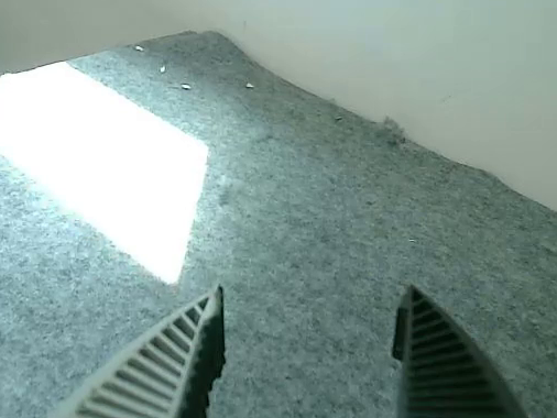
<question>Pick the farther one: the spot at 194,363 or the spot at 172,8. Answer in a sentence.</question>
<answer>Depth comparison of the spot at 194,363 and the spot at 172,8: the farther is the spot at 172,8.</answer>
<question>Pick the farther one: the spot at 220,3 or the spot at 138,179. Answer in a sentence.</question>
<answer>Depth comparison of the spot at 220,3 and the spot at 138,179: the farther is the spot at 220,3.</answer>
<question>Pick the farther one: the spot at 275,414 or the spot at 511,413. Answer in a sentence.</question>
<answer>Depth comparison of the spot at 275,414 and the spot at 511,413: the farther is the spot at 275,414.</answer>
